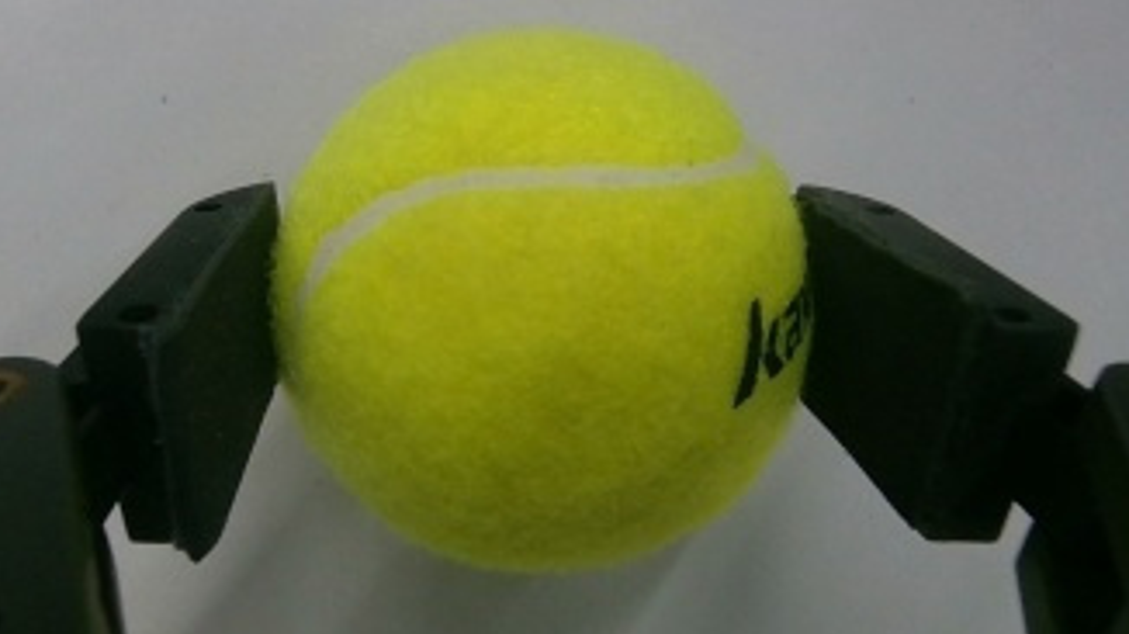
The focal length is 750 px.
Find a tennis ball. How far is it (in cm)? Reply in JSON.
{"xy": [541, 303], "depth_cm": 6.8}
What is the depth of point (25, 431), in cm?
6.7
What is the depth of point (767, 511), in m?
0.12
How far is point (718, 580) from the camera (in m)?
0.12
